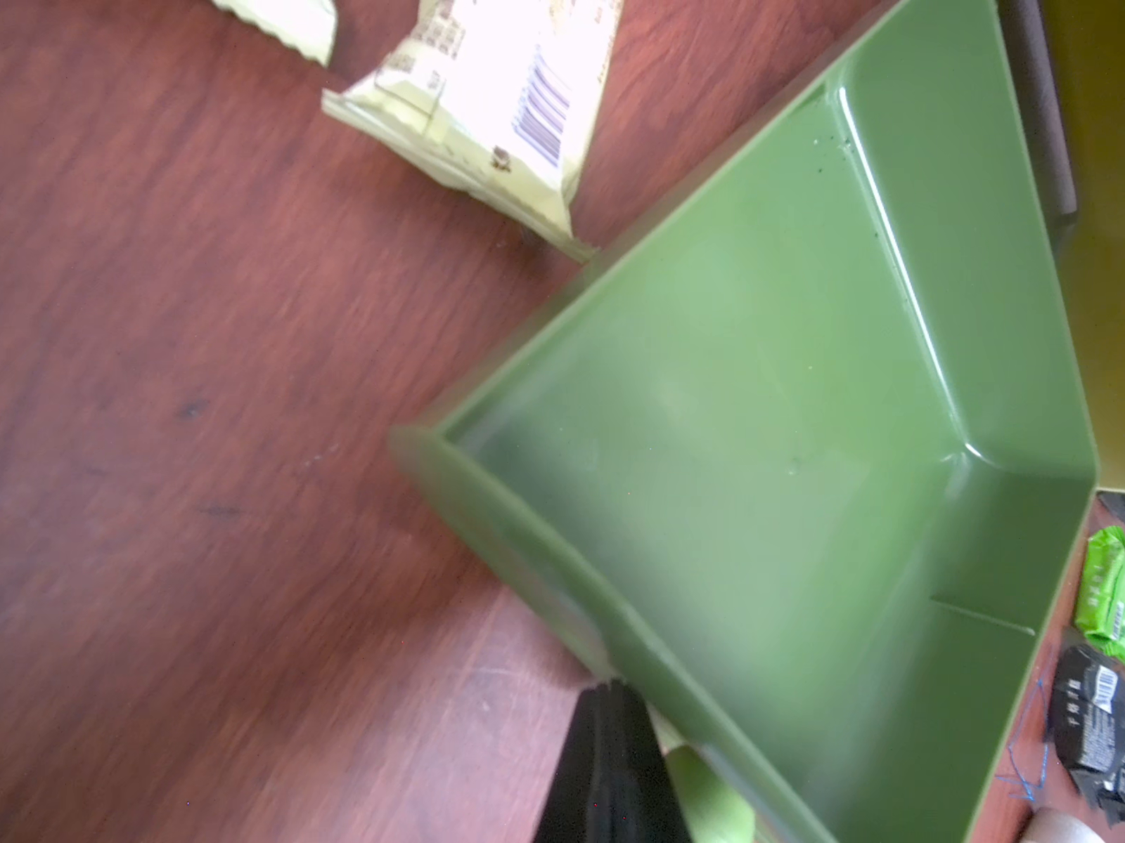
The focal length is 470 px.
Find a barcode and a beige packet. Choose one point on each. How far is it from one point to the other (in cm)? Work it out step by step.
Barcode: pixel (545, 100), depth ≈ 10.1 cm
Beige packet: pixel (484, 95), depth ≈ 9.2 cm
Gap in the image plane ≈ 1.2 cm
Depth gap = 10.1 - 9.2 = 0.9 cm
Distance = sqrt(gap in the image plane^2 + depth gap^2) = sqrt(1.2^2 + 0.9^2) = 1.5 cm
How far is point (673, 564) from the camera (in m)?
0.138
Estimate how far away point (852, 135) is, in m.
0.169
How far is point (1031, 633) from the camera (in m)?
0.177
